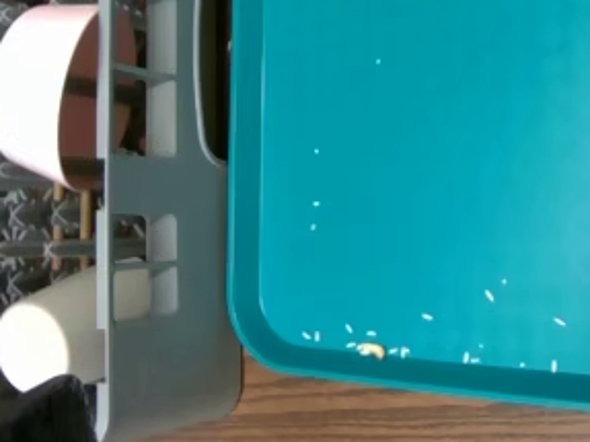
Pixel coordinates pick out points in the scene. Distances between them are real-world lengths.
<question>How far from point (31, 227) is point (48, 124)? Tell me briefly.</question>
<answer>My estimate is 0.194 meters.</answer>
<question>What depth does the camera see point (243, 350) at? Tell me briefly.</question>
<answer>About 0.470 meters from the camera.</answer>
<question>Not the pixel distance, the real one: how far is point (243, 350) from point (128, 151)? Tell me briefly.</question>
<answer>0.153 meters or so.</answer>
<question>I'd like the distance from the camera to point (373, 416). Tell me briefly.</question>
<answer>About 0.411 meters.</answer>
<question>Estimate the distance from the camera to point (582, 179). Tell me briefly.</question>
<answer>Somewhere near 0.329 meters.</answer>
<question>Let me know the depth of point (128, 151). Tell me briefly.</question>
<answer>It's about 0.421 meters away.</answer>
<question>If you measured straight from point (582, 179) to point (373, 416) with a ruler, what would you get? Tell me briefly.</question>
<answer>approx 0.190 meters</answer>
